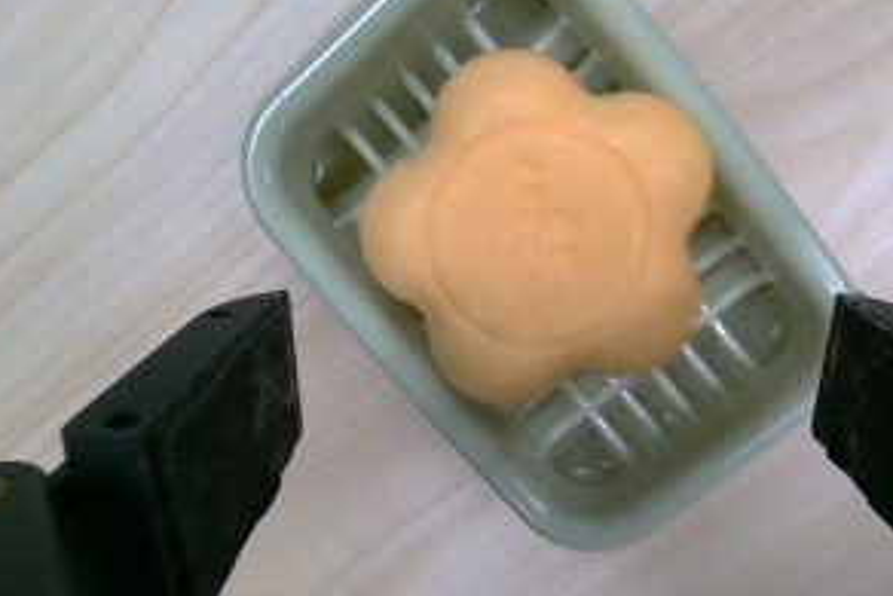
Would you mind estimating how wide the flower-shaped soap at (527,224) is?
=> 5.5 cm.
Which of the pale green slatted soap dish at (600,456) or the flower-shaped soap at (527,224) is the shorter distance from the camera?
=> The flower-shaped soap.
